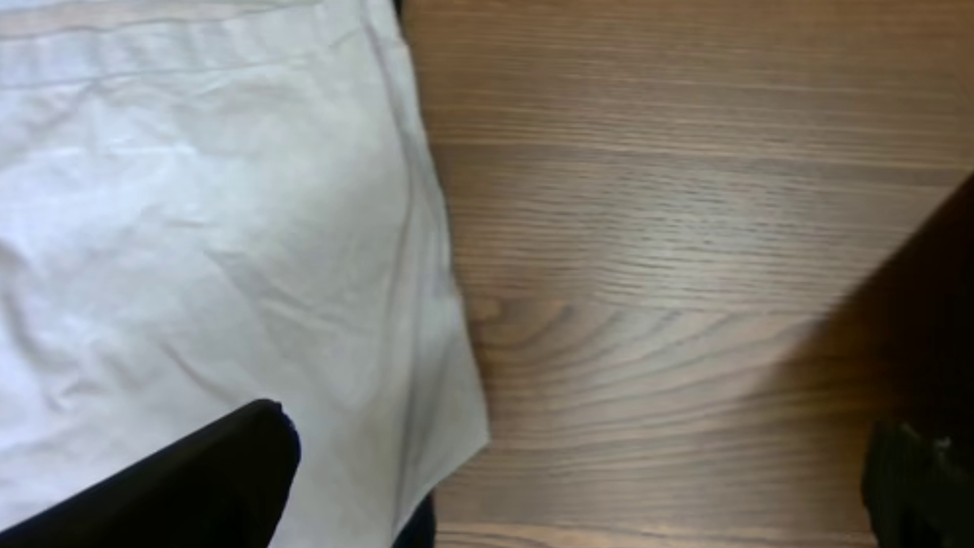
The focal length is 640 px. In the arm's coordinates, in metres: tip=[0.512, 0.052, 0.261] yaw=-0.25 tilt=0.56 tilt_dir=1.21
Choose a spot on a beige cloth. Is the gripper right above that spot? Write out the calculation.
Beige cloth: pixel (202, 269)
Where the gripper would land: (546, 317)
Error right in the picture ≈ -0.176 m
Error up in the picture ≈ 0.026 m
Picture right, in the arm's axes = (cos(yaw), sin(yaw)) = (cos(-0.25), sin(-0.25)) = (0.969, -0.247)
Picture up, in the arm's axes = (-sin(yaw), cos(yaw)) = (0.247, 0.969)
Move = error right × picture right + error up × picture up = -0.176 × (0.969, -0.247) + 0.026 × (0.247, 0.969) = (-0.164, 0.069) m
Target = tip + move = (0.512, 0.052) + (-0.164, 0.069) = (0.348, 0.121) m
Length of the move = √((-0.164)² + 0.069²) = 0.178 m
Lined up (within 0.02 m)? 0.178 ≥ 0.02, so no
